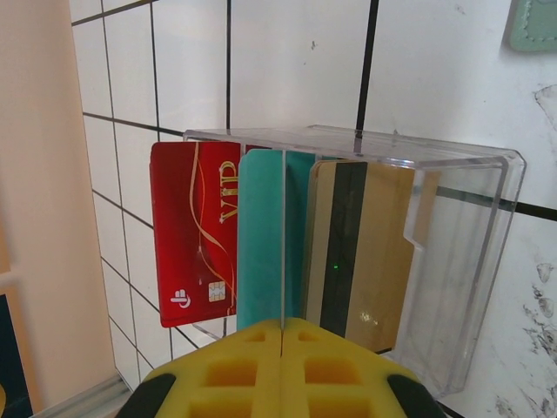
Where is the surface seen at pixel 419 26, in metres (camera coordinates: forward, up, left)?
(0.133, 0.072, -0.055)

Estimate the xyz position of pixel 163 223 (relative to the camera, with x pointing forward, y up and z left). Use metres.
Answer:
(0.149, -0.005, 0.049)

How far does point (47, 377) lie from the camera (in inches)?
20.62

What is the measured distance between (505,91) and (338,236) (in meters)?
0.076

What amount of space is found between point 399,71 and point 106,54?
31.8 cm

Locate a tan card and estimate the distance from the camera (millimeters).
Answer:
(371, 252), 131 millimeters

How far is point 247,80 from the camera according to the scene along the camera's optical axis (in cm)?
20.7

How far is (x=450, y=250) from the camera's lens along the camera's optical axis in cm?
14.0

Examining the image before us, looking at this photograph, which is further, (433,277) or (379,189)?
(433,277)

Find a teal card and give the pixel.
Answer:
(259, 244)

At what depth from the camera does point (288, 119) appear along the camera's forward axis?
0.190 meters

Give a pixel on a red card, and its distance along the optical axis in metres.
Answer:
(193,235), 0.155 metres

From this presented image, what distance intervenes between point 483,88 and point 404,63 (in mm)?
33

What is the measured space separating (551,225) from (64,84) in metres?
0.507

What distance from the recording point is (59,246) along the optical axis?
485mm

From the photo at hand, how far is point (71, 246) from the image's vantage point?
0.497 metres

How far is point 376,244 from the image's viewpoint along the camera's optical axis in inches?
5.14

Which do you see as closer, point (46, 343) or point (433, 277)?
point (433, 277)

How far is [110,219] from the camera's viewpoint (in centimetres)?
43.2
